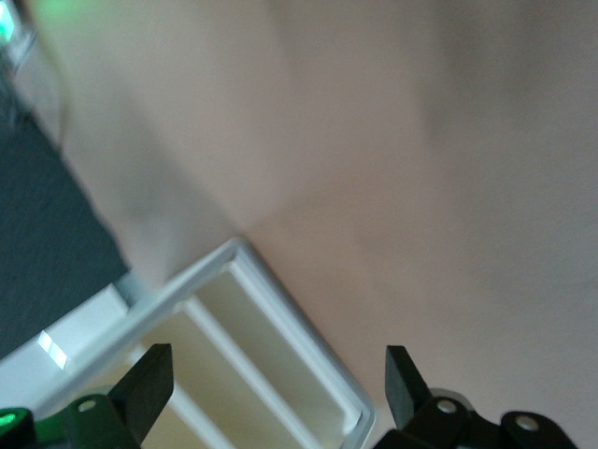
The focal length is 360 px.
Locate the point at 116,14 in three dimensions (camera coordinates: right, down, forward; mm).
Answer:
(-172, -198, 332)

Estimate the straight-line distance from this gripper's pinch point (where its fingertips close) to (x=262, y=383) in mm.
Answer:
246

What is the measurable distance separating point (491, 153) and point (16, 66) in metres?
0.644

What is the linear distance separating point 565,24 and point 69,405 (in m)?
0.234

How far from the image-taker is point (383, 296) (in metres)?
0.324

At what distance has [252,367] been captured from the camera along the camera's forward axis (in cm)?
38.2

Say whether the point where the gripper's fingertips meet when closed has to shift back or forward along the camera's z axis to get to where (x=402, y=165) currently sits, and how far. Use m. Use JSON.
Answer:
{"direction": "forward", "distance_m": 0.076}

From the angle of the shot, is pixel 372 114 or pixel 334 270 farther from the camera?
pixel 334 270

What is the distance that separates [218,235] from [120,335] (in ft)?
0.552

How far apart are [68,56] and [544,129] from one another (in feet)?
1.619

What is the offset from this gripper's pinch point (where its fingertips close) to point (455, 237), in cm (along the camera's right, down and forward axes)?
(11.5, -5.6, 8.1)

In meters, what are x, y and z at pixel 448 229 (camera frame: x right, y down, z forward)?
(0.100, 0.001, 0.246)

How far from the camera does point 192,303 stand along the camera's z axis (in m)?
0.362

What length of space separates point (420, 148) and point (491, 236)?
0.237 feet

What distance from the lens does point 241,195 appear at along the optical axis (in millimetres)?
370

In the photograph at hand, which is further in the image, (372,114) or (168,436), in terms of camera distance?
(168,436)

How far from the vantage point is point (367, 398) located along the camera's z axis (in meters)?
0.446

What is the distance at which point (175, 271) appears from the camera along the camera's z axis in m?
0.603

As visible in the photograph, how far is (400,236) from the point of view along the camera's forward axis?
275 mm

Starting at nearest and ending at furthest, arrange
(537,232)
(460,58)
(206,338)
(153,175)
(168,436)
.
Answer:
(460,58) → (537,232) → (168,436) → (206,338) → (153,175)

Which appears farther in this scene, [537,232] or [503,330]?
[503,330]

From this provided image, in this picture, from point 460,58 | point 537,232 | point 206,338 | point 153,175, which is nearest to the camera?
point 460,58

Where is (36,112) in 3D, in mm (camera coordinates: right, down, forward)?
(-435, -190, 589)

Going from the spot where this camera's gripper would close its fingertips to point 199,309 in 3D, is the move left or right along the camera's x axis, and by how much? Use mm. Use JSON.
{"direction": "left", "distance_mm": 93}

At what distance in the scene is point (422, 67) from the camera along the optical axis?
199mm

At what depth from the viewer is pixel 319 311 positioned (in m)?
0.405

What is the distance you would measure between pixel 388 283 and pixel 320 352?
0.161 metres
